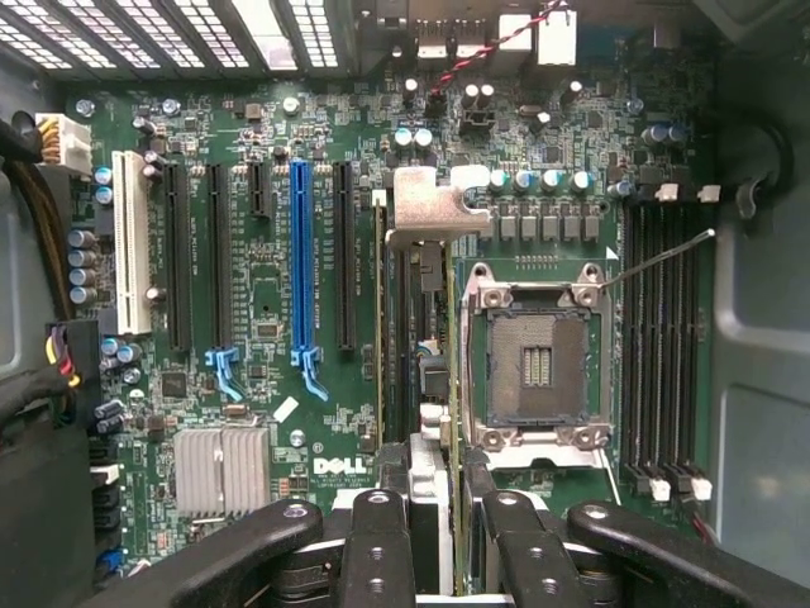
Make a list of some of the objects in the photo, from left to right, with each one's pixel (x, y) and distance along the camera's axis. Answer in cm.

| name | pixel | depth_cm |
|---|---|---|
| white expansion slot | [132, 261] | 23.3 |
| black expansion slot | [176, 196] | 23.8 |
| green computer motherboard | [215, 350] | 24.0 |
| black expansion slot | [217, 177] | 23.6 |
| silver metal heatsink | [218, 471] | 24.4 |
| black expansion slot | [261, 198] | 23.7 |
| blue expansion slot | [305, 355] | 23.5 |
| black expansion slot | [343, 205] | 23.8 |
| black expansion slot | [398, 276] | 24.4 |
| black memory slot | [629, 373] | 25.0 |
| black memory slot | [635, 352] | 25.0 |
| black memory slot | [647, 397] | 24.8 |
| black memory slot | [660, 218] | 24.8 |
| black memory slot | [670, 352] | 25.0 |
| black memory slot | [679, 261] | 24.9 |
| black memory slot | [687, 421] | 25.0 |

